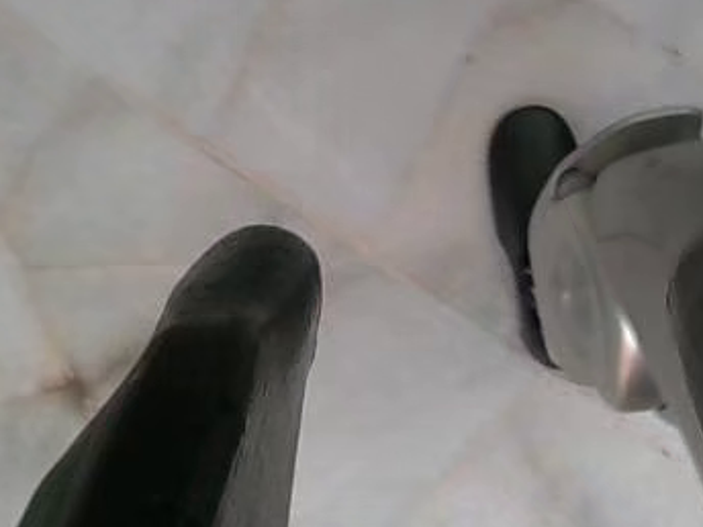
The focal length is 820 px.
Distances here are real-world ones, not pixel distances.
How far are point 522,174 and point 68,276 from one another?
349mm

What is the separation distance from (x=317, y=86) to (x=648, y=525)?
0.41 m

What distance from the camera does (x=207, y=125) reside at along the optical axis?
610mm

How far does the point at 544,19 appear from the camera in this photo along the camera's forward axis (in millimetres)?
569

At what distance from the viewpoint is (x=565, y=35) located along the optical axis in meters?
0.57

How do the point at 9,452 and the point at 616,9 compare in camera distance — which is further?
the point at 9,452

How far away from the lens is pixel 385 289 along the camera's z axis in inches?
23.99

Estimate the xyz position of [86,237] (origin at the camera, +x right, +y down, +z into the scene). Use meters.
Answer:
(-0.197, -0.019, 0.637)

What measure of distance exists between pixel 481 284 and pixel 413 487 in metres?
0.16

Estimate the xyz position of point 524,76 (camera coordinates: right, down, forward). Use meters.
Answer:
(0.124, -0.134, 0.576)

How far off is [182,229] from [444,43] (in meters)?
0.24

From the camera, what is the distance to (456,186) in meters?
0.59

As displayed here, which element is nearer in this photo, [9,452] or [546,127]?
[546,127]

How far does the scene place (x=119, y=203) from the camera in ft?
2.06

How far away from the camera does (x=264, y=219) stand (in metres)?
0.61

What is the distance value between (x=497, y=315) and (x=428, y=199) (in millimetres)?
100

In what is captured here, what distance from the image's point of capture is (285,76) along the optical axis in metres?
0.60

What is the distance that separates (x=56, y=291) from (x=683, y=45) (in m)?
0.50

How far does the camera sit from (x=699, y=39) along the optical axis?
559 mm

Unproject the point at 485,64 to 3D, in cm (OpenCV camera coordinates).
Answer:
(9.7, -14.3, 57.9)
